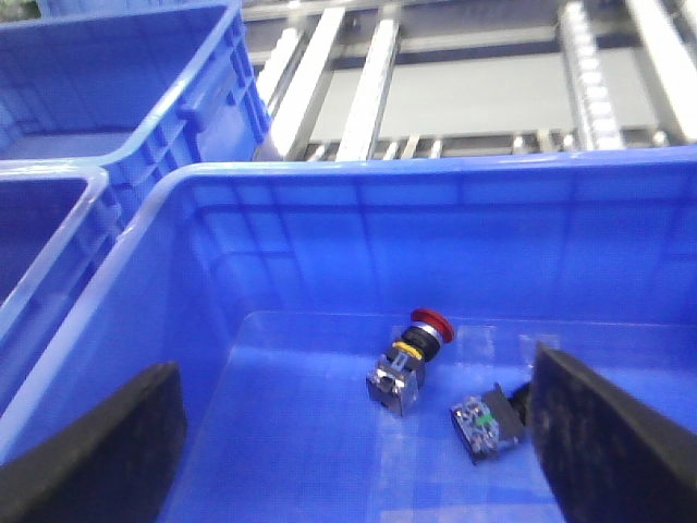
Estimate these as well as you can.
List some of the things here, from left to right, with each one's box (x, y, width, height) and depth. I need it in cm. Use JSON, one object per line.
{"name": "blue plastic bin", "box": [0, 148, 697, 375], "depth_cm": 47.1}
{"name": "blue plastic bin", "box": [0, 2, 268, 219], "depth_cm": 74.5}
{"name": "blue plastic bin", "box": [0, 167, 120, 246], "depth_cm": 45.8}
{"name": "small bottle with red cap", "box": [366, 308, 88, 107], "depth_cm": 39.1}

